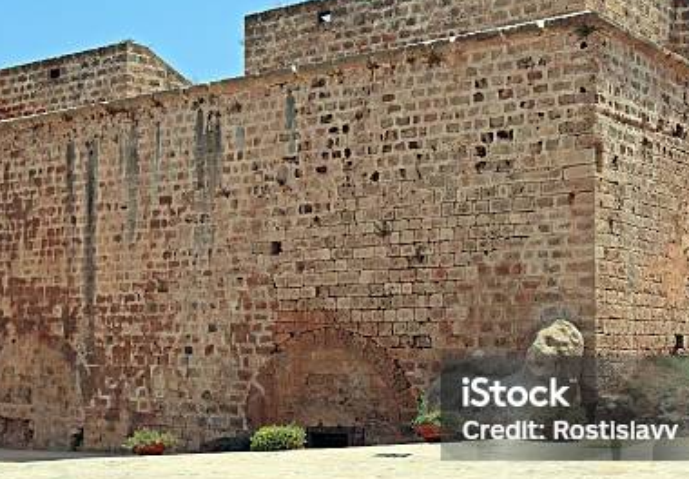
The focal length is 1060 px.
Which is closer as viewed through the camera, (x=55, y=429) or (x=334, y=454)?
(x=334, y=454)

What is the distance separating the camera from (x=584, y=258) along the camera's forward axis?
10.8m

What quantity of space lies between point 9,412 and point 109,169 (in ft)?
13.3

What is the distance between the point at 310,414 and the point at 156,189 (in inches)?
153

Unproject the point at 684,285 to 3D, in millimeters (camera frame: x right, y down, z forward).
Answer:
(3924, 535, 12268)

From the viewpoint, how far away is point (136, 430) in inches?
560

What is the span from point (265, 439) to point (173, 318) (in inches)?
113

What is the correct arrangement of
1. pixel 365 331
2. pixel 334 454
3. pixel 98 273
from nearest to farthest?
1. pixel 334 454
2. pixel 365 331
3. pixel 98 273

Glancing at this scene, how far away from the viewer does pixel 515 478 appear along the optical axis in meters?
7.89

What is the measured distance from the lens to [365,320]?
482 inches

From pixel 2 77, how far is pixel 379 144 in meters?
8.88

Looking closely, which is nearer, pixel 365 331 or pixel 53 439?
pixel 365 331

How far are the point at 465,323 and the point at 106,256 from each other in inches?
228

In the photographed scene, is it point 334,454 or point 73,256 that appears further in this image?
point 73,256

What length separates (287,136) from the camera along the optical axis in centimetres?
1317

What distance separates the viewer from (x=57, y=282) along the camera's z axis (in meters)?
15.3

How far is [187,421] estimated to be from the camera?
45.2 feet

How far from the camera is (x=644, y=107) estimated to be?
11.8m

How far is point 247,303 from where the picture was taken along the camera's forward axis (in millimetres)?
13342

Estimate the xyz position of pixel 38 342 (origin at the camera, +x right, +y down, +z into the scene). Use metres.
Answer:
(-4.48, 1.50, 15.52)

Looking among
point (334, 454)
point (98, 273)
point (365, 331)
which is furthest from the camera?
point (98, 273)

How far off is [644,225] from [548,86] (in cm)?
186

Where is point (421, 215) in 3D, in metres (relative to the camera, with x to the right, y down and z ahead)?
(0.86, -0.27, 11.94)
